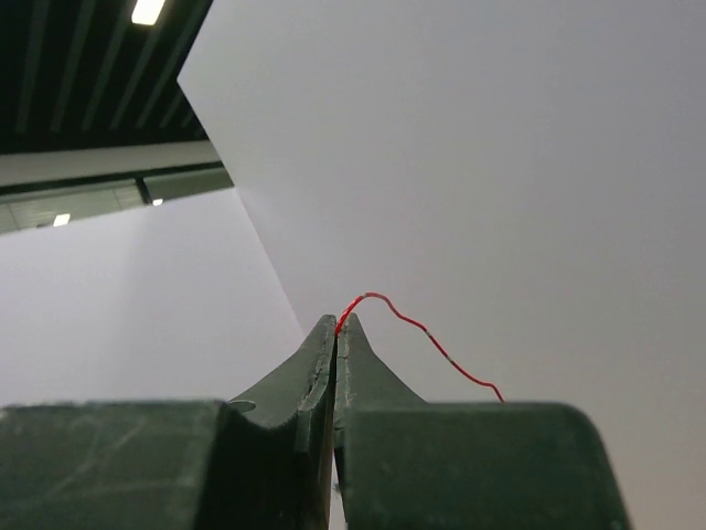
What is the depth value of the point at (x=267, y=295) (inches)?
Looks like 34.5 in.
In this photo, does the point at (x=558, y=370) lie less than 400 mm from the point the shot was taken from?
no
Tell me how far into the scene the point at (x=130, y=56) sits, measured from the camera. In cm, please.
It's roughly 235.1 cm from the lens.
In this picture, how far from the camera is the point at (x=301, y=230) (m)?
0.807 m from the camera.
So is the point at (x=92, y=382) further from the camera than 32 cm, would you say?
yes
